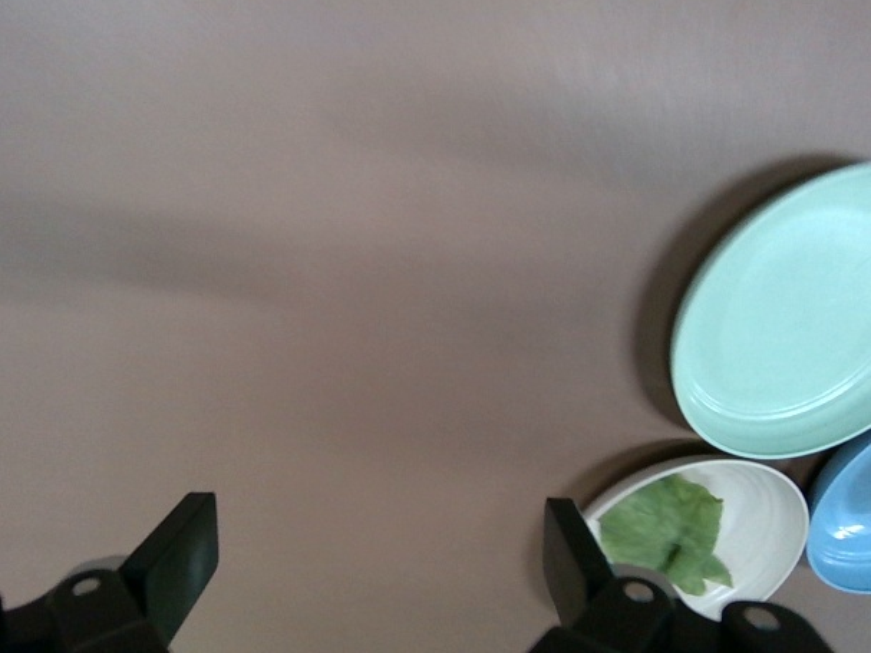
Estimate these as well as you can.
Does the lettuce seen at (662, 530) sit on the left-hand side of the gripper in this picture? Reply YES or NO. NO
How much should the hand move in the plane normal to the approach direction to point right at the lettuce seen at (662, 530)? It's 19 cm right and 11 cm down.
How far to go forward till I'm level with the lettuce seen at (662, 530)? 23 cm along the approach axis.
